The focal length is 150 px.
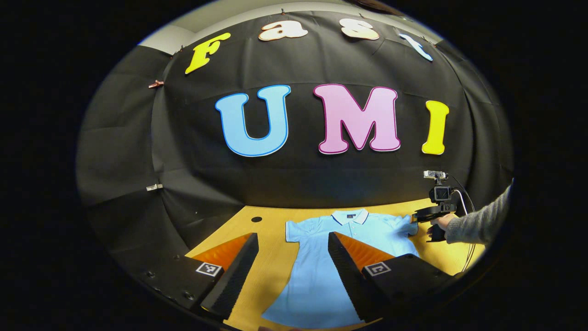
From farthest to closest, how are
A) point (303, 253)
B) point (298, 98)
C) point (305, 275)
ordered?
point (298, 98) → point (303, 253) → point (305, 275)

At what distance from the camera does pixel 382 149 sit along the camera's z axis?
0.497 meters

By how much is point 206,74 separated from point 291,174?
2.348 feet

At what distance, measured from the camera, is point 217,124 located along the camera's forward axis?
0.566m

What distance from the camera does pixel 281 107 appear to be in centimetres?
51.1

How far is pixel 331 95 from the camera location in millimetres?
471

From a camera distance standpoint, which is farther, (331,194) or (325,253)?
(331,194)

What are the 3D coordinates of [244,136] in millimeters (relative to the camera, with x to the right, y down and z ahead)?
(-198, -151, 562)

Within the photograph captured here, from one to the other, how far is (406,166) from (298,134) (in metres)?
0.493

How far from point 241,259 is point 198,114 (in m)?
0.737

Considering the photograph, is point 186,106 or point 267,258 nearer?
point 267,258

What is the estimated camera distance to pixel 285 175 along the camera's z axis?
23.52 inches

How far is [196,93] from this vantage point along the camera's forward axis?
1.721 ft

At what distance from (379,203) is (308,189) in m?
0.350

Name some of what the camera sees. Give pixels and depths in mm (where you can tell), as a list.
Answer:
- cable (468, 257)
- wooden table (271, 266): 323 mm
- grey sleeve (477, 225)
- light blue polo shirt (317, 280)

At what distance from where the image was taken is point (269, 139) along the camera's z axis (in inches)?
21.78

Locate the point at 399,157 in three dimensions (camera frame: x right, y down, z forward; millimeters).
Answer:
(444, -55, 498)

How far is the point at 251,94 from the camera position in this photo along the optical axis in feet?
1.669
